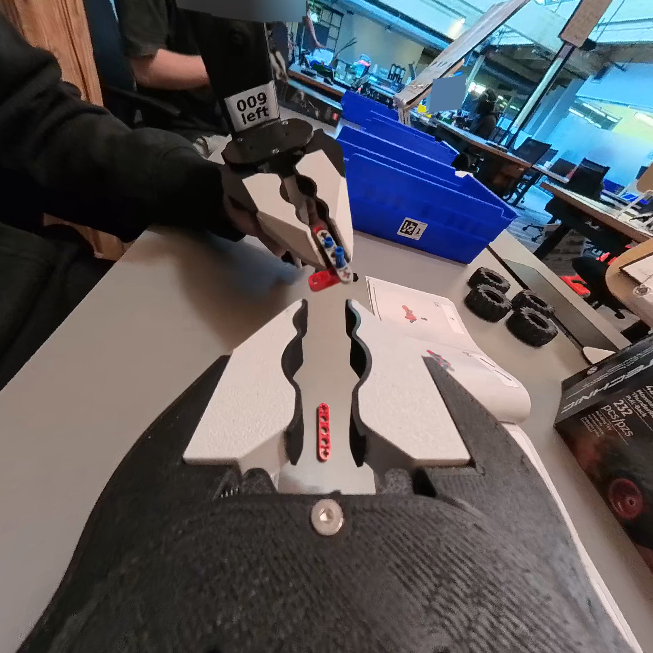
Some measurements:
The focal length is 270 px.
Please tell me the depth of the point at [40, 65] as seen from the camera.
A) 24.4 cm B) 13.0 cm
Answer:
A
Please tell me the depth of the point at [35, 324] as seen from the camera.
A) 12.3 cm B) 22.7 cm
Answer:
B
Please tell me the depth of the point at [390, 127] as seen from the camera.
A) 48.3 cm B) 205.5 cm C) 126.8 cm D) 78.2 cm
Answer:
D
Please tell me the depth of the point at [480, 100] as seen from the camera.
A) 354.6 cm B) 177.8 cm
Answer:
A
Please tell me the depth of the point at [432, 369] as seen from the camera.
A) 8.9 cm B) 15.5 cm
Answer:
A
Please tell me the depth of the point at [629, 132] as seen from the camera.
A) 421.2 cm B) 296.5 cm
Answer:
A
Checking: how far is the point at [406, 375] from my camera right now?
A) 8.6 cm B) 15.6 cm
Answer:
A
